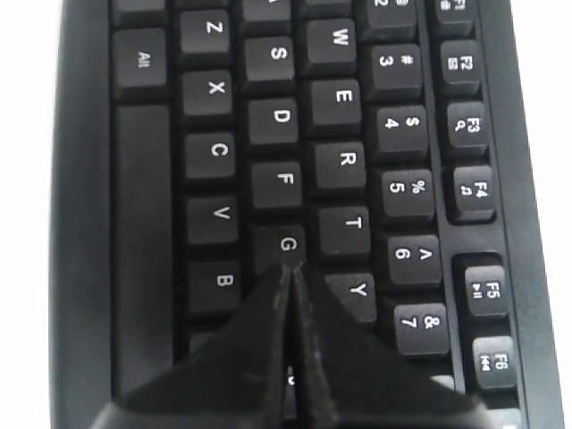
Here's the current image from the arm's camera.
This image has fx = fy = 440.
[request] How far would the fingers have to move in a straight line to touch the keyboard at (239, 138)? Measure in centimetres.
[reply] 5.5 centimetres.
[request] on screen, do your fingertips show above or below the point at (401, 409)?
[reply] Above.
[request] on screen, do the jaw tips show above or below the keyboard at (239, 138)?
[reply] Below.
